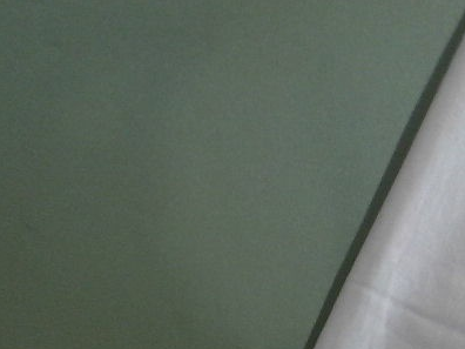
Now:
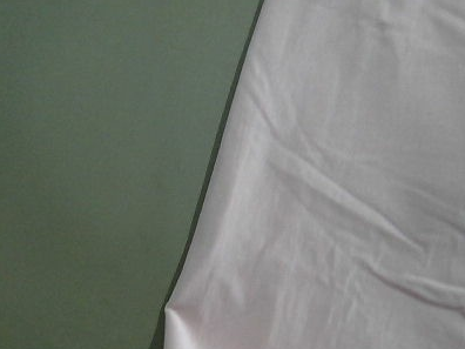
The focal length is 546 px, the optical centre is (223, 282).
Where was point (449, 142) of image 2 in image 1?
out of view
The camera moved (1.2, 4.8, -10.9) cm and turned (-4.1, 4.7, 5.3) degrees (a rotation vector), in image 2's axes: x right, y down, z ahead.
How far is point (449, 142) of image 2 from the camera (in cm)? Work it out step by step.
Match in image 1: out of view, so can't triangulate
Estimated depth ≈ 30.5 cm
